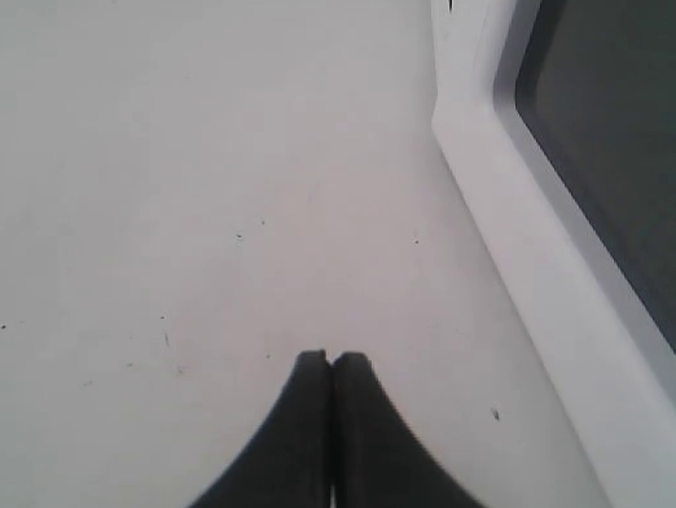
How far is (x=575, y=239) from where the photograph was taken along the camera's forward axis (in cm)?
23.9

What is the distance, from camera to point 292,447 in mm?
84

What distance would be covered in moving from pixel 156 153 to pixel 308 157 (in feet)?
0.28

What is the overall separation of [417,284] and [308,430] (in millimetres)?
222

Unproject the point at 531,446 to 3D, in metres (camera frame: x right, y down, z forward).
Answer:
(0.074, 0.074, 0.251)

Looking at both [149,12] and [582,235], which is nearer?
[582,235]

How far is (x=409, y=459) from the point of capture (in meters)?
0.08

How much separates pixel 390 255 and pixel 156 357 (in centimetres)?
12.2

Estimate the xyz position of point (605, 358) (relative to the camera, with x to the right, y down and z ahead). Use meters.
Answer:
(0.090, 0.035, 0.221)

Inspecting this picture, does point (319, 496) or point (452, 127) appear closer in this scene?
point (319, 496)

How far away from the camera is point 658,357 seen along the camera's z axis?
0.20 meters

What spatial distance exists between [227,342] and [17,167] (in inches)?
6.46

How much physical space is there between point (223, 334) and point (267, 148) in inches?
5.39

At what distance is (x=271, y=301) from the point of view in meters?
0.29

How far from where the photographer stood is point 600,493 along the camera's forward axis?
0.790ft

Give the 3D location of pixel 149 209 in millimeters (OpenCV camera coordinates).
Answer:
(-97, -23, 324)

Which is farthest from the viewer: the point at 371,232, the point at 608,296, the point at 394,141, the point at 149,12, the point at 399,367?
the point at 149,12

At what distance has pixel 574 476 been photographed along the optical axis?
245 mm

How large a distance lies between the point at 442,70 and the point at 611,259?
198 mm

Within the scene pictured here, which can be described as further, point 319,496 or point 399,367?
point 399,367

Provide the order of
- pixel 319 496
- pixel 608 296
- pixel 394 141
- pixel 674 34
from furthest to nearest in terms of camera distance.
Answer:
1. pixel 394 141
2. pixel 608 296
3. pixel 674 34
4. pixel 319 496

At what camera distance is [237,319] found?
28.0 centimetres

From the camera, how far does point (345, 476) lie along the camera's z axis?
85mm
